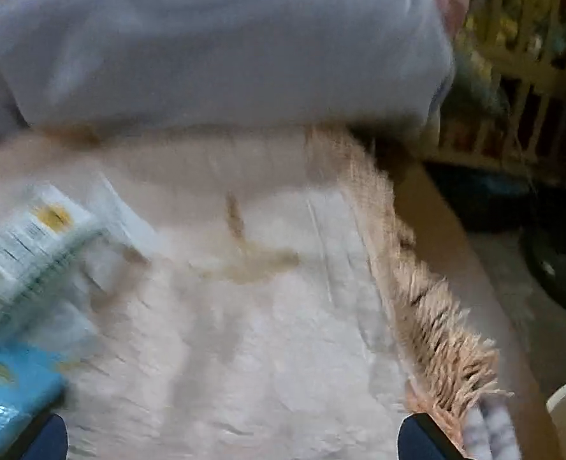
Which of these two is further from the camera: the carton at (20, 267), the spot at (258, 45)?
spot at (258, 45)
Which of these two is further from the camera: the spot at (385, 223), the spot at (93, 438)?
spot at (385, 223)
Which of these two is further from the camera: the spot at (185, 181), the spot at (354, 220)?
spot at (185, 181)
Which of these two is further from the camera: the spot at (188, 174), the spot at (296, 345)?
spot at (188, 174)
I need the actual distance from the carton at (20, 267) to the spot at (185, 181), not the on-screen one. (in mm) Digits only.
167
